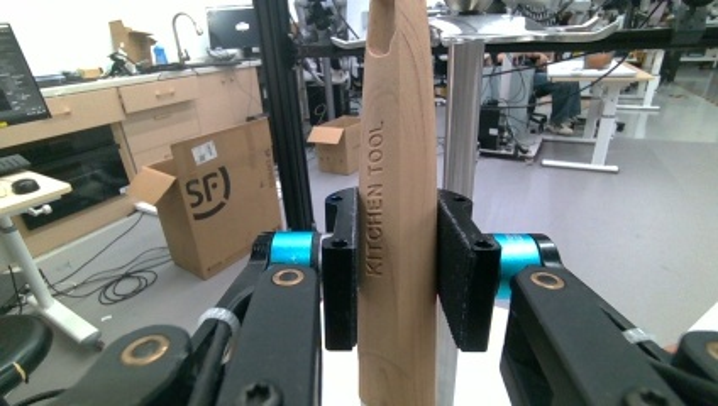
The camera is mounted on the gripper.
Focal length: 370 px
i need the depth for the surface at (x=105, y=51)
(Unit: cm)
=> Around 244.0 cm.
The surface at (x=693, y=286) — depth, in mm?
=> Around 1445 mm.
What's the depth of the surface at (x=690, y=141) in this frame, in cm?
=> Around 313.0 cm.
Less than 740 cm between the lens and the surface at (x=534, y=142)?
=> Yes.
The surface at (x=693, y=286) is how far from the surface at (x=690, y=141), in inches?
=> Around 95.5 in.
